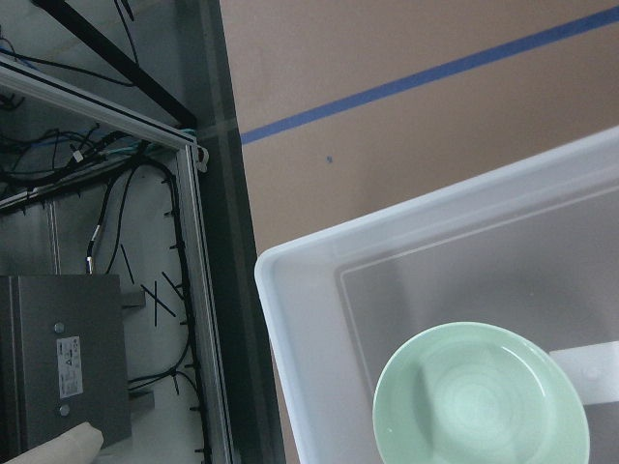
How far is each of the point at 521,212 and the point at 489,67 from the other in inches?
4.46

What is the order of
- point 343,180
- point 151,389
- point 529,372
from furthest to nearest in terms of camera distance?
point 151,389, point 343,180, point 529,372

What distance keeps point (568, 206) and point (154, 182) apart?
1.221 metres

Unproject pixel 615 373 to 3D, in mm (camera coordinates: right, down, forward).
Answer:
(197, 90, 287)

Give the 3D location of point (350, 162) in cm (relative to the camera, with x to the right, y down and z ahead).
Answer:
(3.4, -6.0, 37.7)

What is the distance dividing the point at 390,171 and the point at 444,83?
79 millimetres

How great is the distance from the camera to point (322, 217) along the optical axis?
383mm

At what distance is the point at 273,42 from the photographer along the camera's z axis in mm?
418

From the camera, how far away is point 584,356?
0.295 m

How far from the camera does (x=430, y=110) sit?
13.94 inches

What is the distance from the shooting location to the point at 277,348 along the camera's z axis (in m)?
0.282

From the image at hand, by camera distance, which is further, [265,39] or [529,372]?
[265,39]

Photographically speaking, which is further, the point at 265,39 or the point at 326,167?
the point at 265,39

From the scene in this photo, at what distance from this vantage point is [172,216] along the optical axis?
129.8 centimetres

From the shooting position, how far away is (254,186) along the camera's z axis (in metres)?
0.412

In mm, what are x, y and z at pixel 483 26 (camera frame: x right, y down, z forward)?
(133, -159, 343)

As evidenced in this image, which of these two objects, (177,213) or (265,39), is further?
(177,213)

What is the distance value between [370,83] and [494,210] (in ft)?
0.479

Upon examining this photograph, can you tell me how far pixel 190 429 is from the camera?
1213 mm

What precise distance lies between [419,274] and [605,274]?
121mm

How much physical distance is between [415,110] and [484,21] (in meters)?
0.082

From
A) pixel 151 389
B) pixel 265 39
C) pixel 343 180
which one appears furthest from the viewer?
pixel 151 389

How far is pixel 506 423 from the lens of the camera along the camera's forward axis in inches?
11.56
